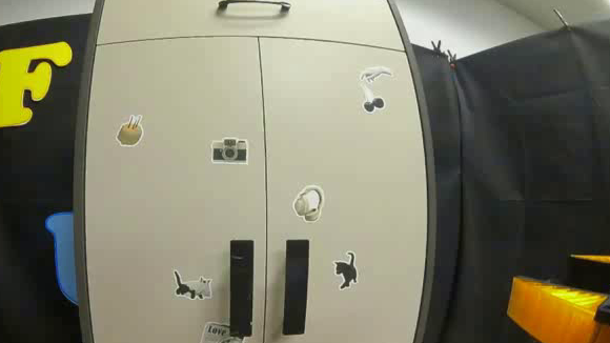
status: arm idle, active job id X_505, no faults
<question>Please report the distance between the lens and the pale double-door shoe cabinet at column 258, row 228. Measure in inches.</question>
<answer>Roughly 17.7 inches from the viewpoint.</answer>
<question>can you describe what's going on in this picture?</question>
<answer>a pale cabinet with two doors and dark handles fills the middle of the view, with stickers of things like a camera and cats on it. black fabric hangs on both sides, with a big yellow letter f and part of a blue shape on the left. an orange-yellow piece of what looks like the gripper pokes in at the lower right.</answer>
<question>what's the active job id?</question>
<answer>the active job id is X_505.</answer>
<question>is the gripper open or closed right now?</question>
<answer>can't tell, it's only partly visible</answer>
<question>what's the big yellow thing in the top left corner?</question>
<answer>it's a yellow letter f.</answer>
